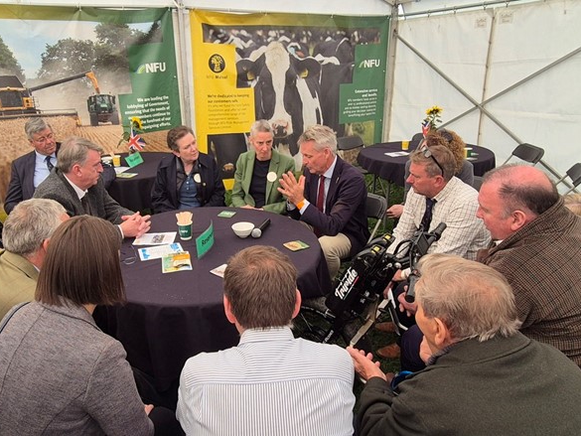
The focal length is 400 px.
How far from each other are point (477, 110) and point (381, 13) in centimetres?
266

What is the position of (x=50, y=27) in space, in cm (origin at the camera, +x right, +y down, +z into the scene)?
(-330, -262, 519)

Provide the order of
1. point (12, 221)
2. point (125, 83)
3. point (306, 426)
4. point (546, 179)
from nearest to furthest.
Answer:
point (306, 426) → point (12, 221) → point (546, 179) → point (125, 83)

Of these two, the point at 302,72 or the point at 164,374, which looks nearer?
the point at 164,374

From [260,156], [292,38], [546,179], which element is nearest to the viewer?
[546,179]

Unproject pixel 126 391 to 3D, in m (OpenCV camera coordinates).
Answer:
(-0.60, 0.63, 1.40)

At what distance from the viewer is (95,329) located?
4.73ft

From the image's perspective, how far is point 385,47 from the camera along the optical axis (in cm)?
831

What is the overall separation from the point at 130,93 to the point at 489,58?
590 centimetres

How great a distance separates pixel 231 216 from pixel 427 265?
2.06 meters

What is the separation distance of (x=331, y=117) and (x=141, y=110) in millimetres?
3747

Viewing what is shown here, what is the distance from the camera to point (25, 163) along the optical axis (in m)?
4.00

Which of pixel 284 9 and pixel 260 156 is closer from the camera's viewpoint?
pixel 260 156

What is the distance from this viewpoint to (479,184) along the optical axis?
4.45 m

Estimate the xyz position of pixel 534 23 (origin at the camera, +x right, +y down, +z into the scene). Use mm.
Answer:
(3611, -2900, 6268)

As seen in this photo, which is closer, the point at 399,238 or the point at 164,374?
the point at 164,374

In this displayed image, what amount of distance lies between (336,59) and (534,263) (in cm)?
674

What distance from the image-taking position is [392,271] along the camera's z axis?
2698 mm

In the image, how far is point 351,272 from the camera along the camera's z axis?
2598mm

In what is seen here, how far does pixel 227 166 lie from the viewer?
23.1ft

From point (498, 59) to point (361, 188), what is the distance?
4861 mm

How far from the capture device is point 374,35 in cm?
806

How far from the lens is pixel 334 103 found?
805cm
